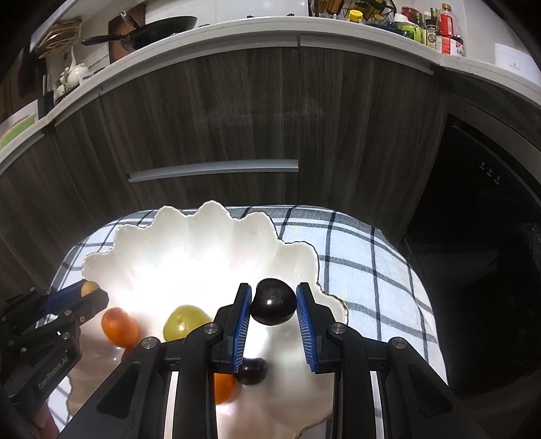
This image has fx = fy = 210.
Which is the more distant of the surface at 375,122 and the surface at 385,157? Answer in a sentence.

Comparing the surface at 385,157 and the surface at 375,122, the more distant object is the surface at 385,157.

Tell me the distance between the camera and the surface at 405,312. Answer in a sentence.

From the viewpoint of this photo, the surface at 405,312 is 181 millimeters away.

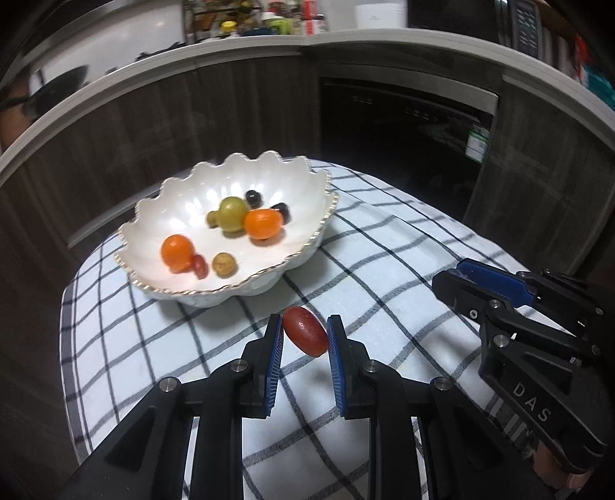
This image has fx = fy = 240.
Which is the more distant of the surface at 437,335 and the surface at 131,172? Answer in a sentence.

Comparing the surface at 131,172 and the surface at 437,335, the more distant object is the surface at 131,172.

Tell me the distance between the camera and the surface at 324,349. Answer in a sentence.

From the viewpoint of this photo, the surface at 324,349 is 117 millimeters away.

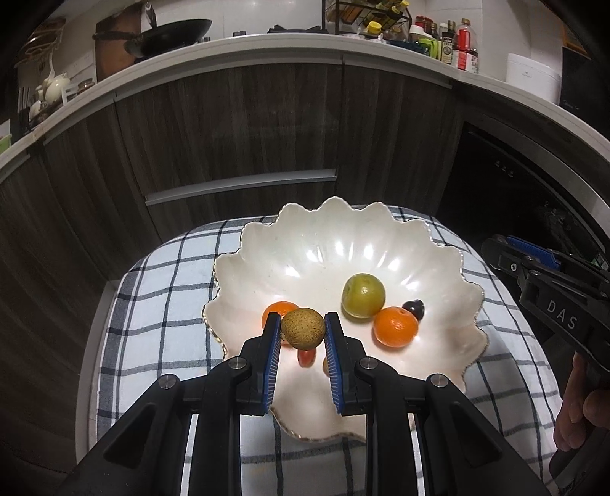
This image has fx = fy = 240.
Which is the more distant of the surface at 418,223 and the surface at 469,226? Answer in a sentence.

Comparing the surface at 469,226 and the surface at 418,223, the more distant object is the surface at 469,226.

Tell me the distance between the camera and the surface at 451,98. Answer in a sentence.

From the viewpoint of this photo, the surface at 451,98 is 477 millimeters away.

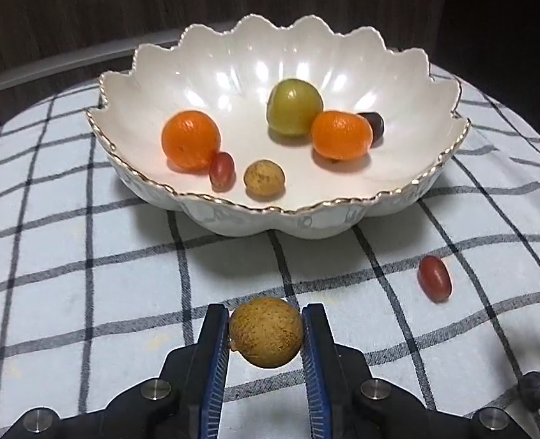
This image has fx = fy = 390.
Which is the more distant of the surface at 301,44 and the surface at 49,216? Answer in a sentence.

Comparing the surface at 49,216 and the surface at 301,44, the more distant object is the surface at 301,44.

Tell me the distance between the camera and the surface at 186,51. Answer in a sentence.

From the viewpoint of this photo, the surface at 186,51 is 351 millimeters away.

